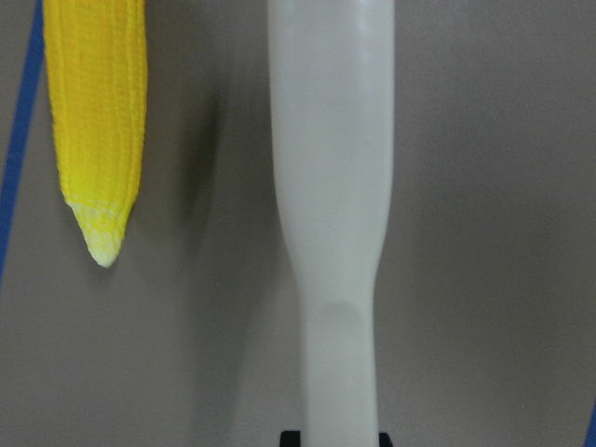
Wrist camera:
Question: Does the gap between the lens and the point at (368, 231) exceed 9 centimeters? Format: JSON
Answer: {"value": true}

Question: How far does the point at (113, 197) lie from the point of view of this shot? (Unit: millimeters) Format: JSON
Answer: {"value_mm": 236}

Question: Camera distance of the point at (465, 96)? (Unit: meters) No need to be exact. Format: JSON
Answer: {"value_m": 0.26}

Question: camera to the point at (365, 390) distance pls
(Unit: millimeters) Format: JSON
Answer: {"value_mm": 118}

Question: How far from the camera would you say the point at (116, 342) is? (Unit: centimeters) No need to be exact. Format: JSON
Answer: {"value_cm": 26}

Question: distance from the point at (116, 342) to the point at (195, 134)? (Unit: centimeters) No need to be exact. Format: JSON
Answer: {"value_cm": 14}

